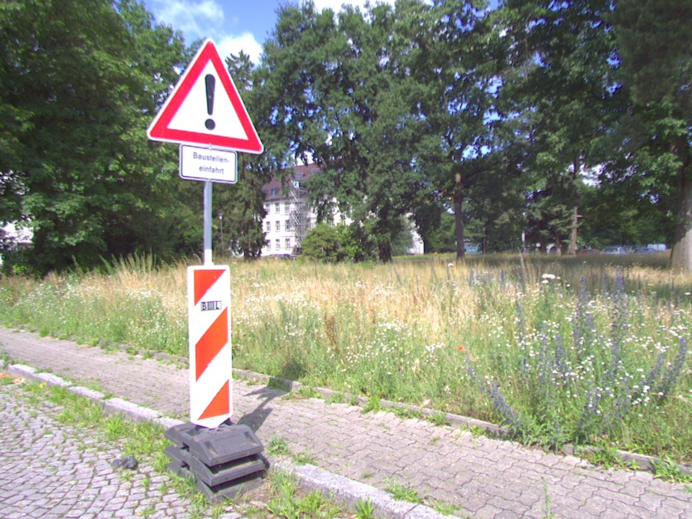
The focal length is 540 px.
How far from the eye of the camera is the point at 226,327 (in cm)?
719

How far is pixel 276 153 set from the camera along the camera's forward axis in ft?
169

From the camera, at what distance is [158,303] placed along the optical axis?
8818 mm

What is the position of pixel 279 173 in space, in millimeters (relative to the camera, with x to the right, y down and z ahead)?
(-6278, -7949, 51497)

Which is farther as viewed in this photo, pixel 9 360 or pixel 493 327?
pixel 9 360

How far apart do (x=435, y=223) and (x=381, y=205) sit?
17.2 metres

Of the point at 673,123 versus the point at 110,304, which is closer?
the point at 110,304

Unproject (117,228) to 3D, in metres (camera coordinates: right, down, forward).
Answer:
(-11.07, -1.45, 26.68)

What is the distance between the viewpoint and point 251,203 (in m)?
62.2

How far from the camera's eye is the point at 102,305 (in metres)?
10.2

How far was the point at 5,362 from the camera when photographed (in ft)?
24.7

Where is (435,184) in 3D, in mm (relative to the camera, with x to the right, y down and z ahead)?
(6111, -4983, 36139)

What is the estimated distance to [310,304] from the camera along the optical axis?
263 inches

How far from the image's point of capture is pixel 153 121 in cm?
355

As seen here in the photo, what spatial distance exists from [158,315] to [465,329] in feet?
16.3

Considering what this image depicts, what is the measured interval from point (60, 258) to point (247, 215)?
41.1 metres

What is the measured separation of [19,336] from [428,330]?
7800 mm

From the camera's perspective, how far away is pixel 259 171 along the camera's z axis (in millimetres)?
54391

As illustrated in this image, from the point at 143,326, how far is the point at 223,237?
5193cm

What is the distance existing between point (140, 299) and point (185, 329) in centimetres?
307

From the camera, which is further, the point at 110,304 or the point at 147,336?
the point at 110,304

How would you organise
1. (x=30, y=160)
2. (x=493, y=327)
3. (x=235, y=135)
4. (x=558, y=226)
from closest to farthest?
(x=235, y=135) → (x=493, y=327) → (x=30, y=160) → (x=558, y=226)

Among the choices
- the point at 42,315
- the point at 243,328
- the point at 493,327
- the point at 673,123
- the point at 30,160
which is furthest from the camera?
the point at 673,123
